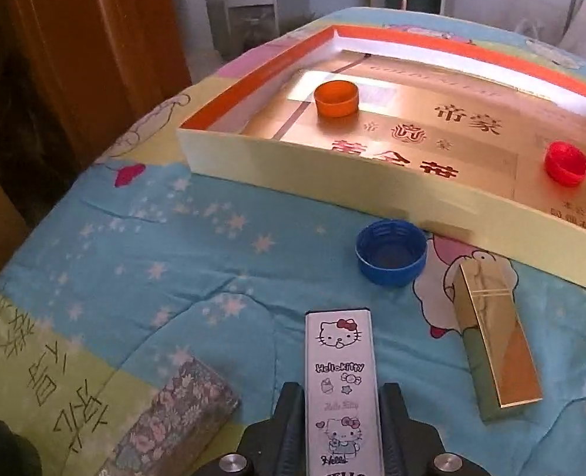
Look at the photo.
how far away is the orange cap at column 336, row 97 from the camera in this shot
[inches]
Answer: about 9.4 in
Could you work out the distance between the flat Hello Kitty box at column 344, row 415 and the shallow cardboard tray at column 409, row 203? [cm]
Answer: about 9.8 cm
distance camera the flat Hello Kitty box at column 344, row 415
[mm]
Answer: about 105 mm
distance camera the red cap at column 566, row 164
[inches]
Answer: about 7.0 in
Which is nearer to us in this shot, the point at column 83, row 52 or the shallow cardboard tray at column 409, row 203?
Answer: the shallow cardboard tray at column 409, row 203
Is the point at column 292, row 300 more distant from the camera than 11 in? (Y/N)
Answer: N
